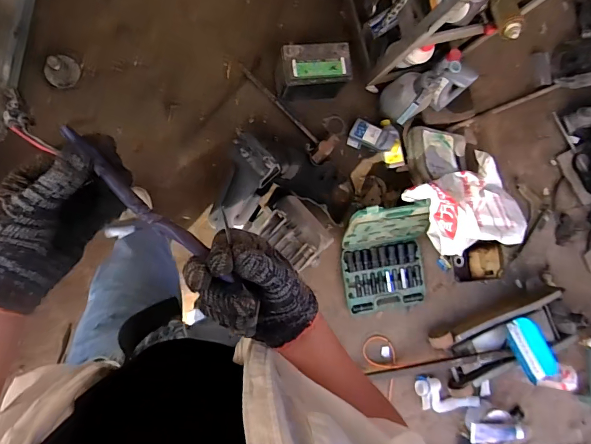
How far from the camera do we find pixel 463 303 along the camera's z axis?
5.088ft

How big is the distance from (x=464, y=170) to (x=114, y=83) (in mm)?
1284

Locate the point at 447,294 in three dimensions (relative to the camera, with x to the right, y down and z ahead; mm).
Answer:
(601, 287, 1555)

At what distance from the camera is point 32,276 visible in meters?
0.312

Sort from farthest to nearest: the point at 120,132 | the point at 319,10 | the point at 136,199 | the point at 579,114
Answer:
the point at 579,114
the point at 319,10
the point at 120,132
the point at 136,199

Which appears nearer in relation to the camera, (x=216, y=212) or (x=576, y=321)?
(x=216, y=212)

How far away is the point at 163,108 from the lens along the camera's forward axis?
138.0 centimetres

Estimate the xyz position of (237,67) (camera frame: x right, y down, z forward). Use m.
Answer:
(-0.211, -0.567, 1.438)

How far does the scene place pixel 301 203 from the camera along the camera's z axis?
1.332m

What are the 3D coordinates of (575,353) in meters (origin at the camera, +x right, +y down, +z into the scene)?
(1.156, 0.541, 1.621)

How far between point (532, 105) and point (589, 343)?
1012 mm

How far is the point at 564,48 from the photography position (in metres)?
1.717

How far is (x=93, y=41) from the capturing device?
134.4 centimetres

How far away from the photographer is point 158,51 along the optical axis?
1.394 meters

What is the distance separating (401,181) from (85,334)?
123.0 cm

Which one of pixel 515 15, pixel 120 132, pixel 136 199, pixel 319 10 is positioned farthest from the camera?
pixel 319 10

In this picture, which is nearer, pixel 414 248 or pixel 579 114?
pixel 414 248

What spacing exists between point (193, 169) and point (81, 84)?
0.461 metres

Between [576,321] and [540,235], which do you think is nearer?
[576,321]

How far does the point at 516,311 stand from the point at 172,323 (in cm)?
146.6

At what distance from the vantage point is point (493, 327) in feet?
5.063

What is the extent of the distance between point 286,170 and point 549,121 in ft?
3.891

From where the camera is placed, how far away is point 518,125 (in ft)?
5.564
